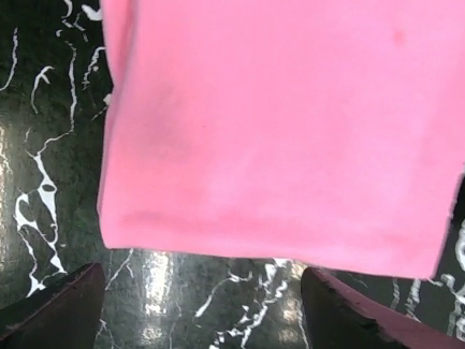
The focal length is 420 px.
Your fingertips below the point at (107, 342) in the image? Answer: no
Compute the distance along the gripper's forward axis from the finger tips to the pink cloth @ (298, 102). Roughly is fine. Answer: 15 centimetres
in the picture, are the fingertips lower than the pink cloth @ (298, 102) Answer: yes
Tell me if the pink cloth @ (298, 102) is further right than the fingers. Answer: yes
